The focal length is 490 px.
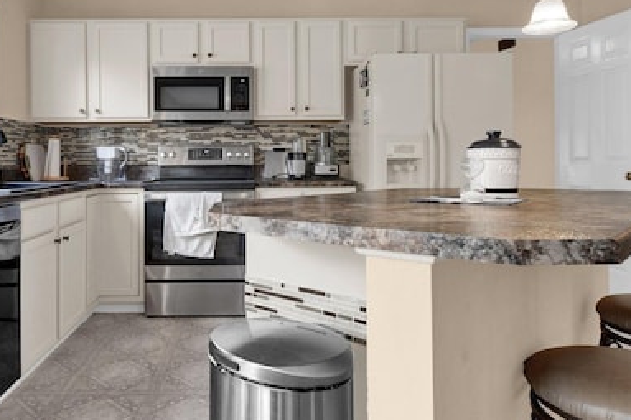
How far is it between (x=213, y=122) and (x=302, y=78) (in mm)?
764

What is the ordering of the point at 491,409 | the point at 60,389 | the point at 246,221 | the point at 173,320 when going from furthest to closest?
the point at 173,320
the point at 60,389
the point at 491,409
the point at 246,221

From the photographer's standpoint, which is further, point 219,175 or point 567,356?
point 219,175

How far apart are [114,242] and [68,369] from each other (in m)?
1.02

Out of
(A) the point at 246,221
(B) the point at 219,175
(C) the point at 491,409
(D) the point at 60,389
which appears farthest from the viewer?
(B) the point at 219,175

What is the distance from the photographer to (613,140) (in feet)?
12.1

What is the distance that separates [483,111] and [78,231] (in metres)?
2.75

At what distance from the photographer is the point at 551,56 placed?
5126 mm

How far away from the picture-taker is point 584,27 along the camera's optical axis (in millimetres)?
3834

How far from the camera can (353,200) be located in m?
1.42

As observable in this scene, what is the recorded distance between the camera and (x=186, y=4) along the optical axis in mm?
3669

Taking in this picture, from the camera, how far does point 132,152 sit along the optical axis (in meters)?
3.76

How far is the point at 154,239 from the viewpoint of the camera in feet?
10.5

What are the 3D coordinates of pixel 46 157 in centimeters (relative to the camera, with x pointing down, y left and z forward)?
(-39, 201, 337)

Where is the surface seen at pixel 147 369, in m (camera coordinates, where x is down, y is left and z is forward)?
(0.79, 0.85, 2.43)

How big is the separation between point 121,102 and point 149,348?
183 centimetres

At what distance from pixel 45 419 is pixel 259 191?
1.84m

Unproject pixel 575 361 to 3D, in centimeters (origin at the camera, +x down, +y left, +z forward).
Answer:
(31, -54, 116)

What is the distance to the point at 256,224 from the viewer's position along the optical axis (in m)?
0.91

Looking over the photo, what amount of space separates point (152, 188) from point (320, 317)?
7.53 ft

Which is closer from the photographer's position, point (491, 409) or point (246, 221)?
point (246, 221)

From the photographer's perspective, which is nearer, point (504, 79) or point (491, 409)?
point (491, 409)

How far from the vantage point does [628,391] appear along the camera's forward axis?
106 centimetres
